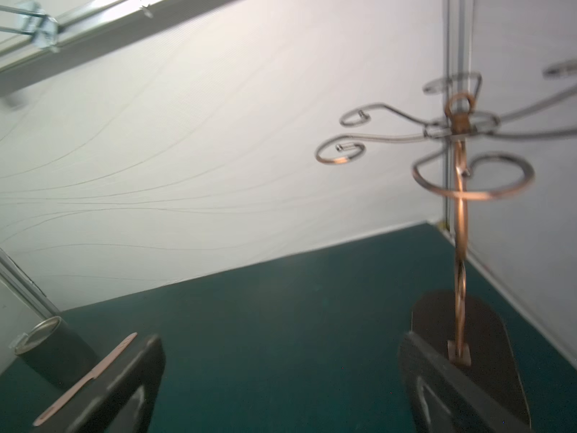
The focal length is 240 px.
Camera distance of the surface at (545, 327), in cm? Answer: 38.6
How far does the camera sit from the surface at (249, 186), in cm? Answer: 56.2
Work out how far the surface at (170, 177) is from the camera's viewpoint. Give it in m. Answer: 0.541
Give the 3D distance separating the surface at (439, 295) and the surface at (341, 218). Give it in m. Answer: 0.253
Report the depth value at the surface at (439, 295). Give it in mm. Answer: 422
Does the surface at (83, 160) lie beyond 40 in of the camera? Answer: No
